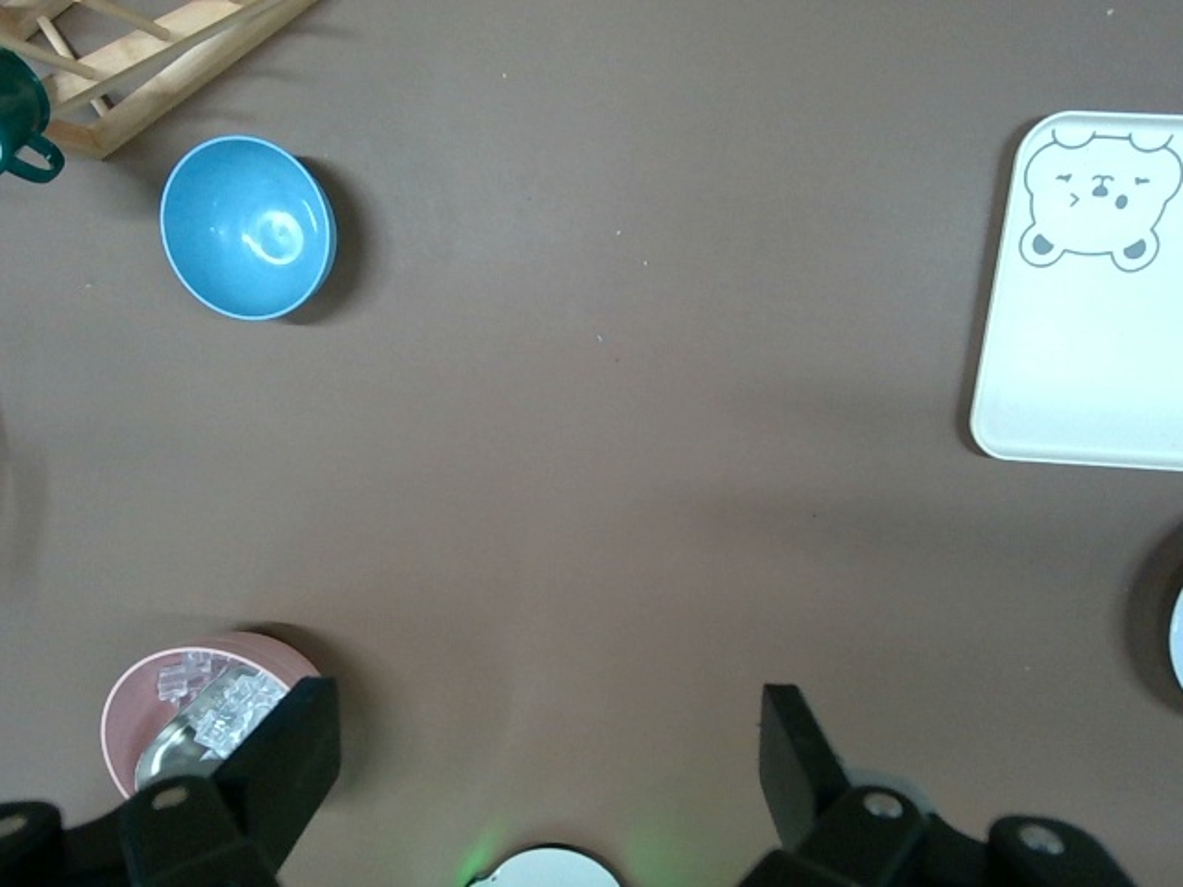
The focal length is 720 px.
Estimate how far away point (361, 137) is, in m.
0.57
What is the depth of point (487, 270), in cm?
58.9
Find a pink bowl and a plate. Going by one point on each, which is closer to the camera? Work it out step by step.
Pink bowl: pixel (137, 716), depth ≈ 63.7 cm
Plate: pixel (1082, 350), depth ≈ 57.1 cm
Comparison: 57.1 < 63.7
Closer to the camera: plate
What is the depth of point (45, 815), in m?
0.10
